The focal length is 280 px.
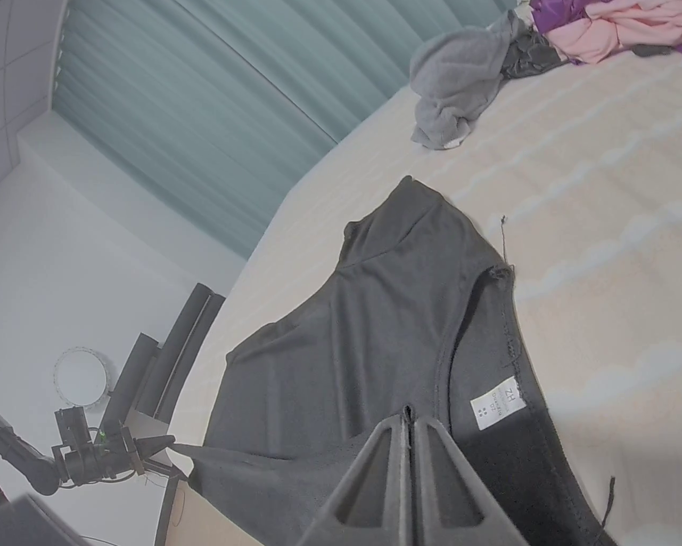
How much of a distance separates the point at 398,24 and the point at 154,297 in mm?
2592

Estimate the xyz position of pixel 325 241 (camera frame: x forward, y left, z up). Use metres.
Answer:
(0.530, 0.031, 0.060)

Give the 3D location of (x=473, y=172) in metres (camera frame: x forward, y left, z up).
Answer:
(0.274, -0.144, 0.114)

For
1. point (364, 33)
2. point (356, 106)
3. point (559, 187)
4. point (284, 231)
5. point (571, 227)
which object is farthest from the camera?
point (356, 106)

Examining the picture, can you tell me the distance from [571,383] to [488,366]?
0.051 meters

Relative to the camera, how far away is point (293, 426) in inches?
10.84

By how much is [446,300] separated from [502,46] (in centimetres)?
43.4

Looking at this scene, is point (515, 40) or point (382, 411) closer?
point (382, 411)

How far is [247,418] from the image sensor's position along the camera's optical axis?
377mm

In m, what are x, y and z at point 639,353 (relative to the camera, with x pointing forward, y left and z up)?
(0.079, -0.138, -0.039)

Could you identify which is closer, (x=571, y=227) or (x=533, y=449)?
(x=533, y=449)

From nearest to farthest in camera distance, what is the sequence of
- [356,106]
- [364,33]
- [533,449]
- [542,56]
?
[533,449], [542,56], [364,33], [356,106]

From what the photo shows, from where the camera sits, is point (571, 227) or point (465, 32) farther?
point (465, 32)

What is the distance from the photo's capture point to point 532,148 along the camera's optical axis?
21.7 cm

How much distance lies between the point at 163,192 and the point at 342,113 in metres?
1.812

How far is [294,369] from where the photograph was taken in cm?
34.2

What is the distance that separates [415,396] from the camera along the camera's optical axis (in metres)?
0.177

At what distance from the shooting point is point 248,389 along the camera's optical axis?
1.406ft

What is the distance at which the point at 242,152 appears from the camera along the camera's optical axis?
6.224 ft

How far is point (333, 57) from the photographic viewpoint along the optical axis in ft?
4.237

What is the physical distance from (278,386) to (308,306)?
0.391 ft

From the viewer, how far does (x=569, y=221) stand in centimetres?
14.8

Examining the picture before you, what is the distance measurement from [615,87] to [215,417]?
784 millimetres
